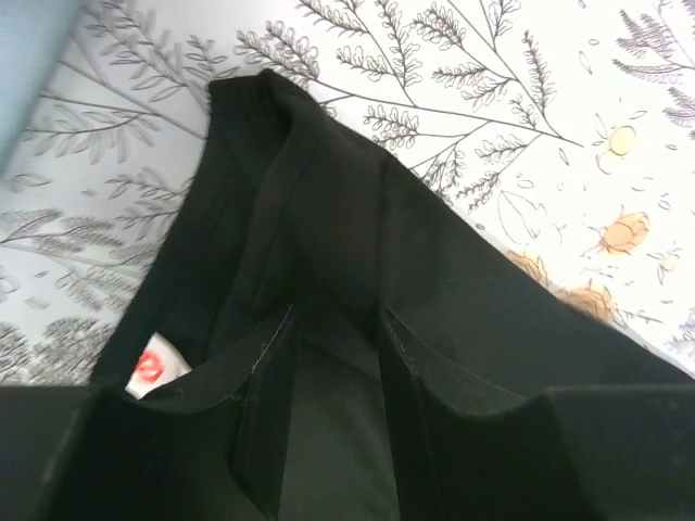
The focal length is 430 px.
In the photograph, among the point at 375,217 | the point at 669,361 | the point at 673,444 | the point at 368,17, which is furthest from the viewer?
the point at 669,361

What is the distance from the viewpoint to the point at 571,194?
15.8 centimetres

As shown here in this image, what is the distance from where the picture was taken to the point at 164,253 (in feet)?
0.472

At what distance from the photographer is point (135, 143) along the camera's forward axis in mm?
130

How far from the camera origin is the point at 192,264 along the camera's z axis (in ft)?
0.481

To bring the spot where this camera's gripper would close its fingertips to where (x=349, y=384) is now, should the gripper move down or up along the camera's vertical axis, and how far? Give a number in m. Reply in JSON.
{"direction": "down", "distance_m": 0.031}

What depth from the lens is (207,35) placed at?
0.394 feet

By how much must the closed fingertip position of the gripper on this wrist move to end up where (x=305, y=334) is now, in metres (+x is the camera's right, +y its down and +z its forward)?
(-0.011, 0.009, 0.013)

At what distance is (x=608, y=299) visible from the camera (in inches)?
7.15

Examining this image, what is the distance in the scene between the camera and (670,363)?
0.204 m

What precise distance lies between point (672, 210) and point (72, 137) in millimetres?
217

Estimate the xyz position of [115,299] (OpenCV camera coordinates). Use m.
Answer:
(-0.079, 0.012, 0.150)

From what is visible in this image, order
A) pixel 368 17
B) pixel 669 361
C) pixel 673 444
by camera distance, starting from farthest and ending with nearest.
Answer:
pixel 669 361, pixel 368 17, pixel 673 444

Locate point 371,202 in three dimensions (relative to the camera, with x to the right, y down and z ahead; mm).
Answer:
(11, -21, 145)

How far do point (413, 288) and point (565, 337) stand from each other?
7.5cm

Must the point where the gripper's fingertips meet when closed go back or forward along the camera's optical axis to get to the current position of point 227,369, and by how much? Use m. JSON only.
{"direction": "back", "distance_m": 0.061}

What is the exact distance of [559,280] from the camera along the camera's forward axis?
6.84 inches

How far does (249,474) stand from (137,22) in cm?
11.9

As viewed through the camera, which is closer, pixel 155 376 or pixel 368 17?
pixel 368 17

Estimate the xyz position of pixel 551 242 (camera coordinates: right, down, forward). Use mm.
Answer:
(83, -9, 165)

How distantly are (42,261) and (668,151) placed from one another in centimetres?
22.5

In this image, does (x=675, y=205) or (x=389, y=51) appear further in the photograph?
(x=675, y=205)

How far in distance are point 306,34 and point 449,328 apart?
0.115 metres

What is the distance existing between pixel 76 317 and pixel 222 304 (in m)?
0.052

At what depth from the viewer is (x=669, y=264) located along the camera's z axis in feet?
0.584

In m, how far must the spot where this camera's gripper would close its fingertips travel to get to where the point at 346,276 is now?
0.015

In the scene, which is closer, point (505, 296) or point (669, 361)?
point (505, 296)
